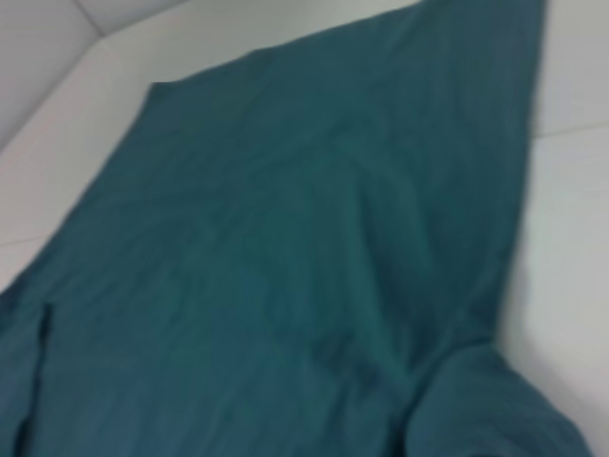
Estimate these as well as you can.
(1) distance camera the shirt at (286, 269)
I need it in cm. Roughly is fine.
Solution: 43
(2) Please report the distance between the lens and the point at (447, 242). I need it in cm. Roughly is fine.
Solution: 38
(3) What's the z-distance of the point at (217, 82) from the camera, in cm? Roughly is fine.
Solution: 76
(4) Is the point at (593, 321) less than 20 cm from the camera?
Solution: No
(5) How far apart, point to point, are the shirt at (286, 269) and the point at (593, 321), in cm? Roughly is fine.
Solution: 21
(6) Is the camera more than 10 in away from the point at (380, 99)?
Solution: Yes
